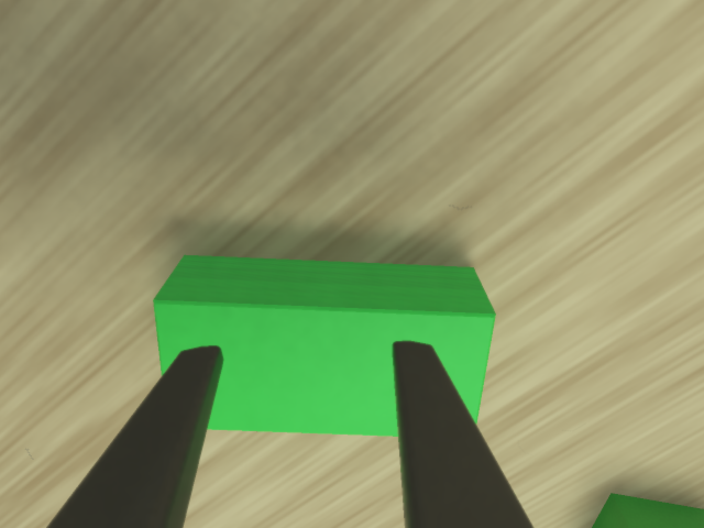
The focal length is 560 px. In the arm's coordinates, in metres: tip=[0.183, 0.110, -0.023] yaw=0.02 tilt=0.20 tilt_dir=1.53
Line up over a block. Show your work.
Block: pixel (321, 337)
Spot straight below the gripper: (321, 241)
Gap right in the image ≈ 0.001 m
Gap up in the image ≈ -0.012 m
Image right, in the arm's axes = (cos(yaw), sin(yaw)) = (cos(0.02), sin(0.02)) = (1.000, 0.020)
Image up, in the arm's axes = (-sin(yaw), cos(yaw)) = (-0.020, 1.000)
Move = gap right × image right + gap up × image up = 0.001 × (1.000, 0.020) + (-0.012) × (-0.020, 1.000) = (0.001, -0.012) m
Target = tip + move = (0.183, 0.110) + (0.001, -0.012) = (0.184, 0.098) m
Length of the move = √(0.001² + (-0.012)²) = 0.012 m
Lined up before the move (within 0.02 m)? 0.012 < 0.02, so yes
